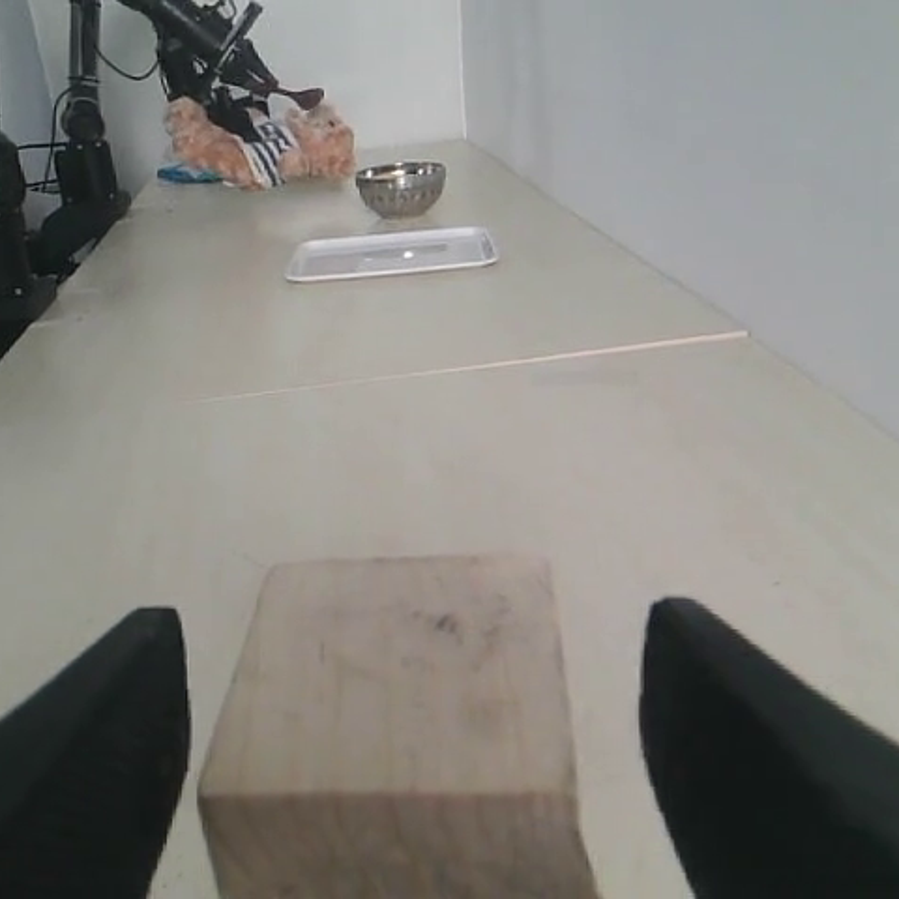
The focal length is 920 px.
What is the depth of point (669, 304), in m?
0.91
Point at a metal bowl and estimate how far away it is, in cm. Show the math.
Pixel: (401, 188)
Edges: (358, 190), (442, 190)
Apparent size = 442 − 358 = 84 px
Physical size ≈ 12.6 cm
Distance = focal length × physical size ÷ apparent size = 920 × 12.6 ÷ 84 = 138.0 cm
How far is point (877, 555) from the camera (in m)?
0.51
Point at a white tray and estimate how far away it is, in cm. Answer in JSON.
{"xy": [392, 253], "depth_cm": 117.2}
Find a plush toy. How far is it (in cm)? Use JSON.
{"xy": [259, 141], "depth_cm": 155.6}
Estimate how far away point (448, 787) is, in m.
0.10
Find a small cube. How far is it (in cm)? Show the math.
Pixel: (397, 695)
Edges: (216, 727), (570, 727)
Apparent size = 570 − 216 = 354 px
Physical size ≈ 4.3 cm
Distance = focal length × physical size ÷ apparent size = 920 × 4.3 ÷ 354 = 11.2 cm
